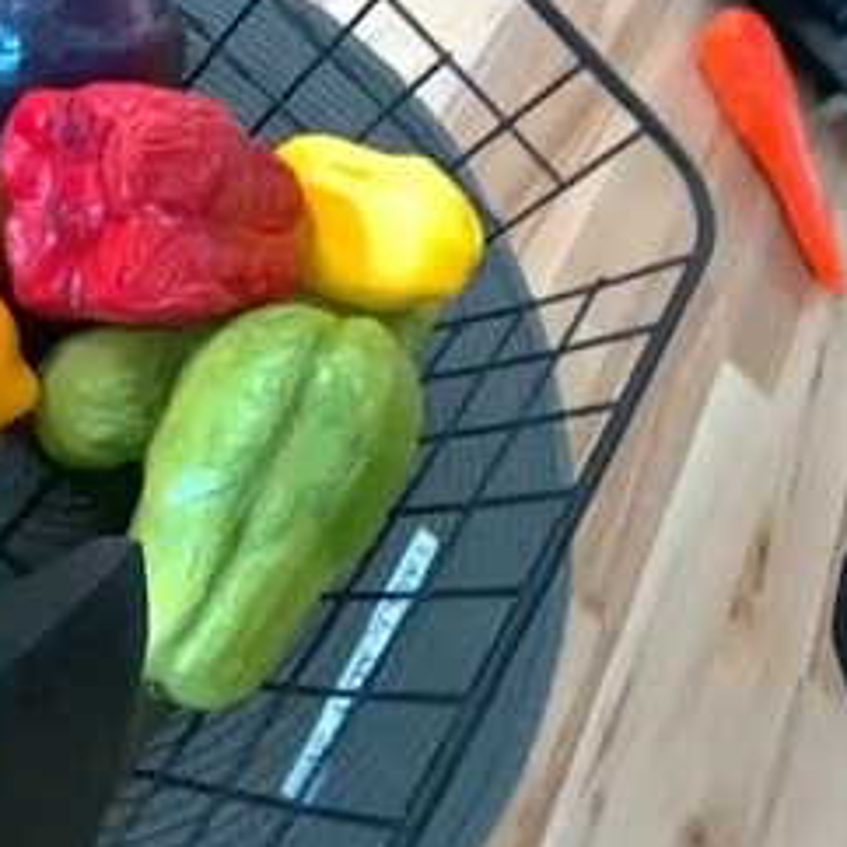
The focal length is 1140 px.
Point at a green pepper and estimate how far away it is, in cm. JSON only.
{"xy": [267, 477], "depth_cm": 25.9}
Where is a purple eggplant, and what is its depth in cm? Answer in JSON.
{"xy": [75, 19], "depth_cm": 30.5}
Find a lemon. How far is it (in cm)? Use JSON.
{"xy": [379, 225], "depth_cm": 31.2}
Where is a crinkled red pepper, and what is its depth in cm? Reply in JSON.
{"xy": [145, 204], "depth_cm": 26.7}
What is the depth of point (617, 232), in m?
0.483
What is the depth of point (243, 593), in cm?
25.6
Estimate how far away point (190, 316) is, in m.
0.279
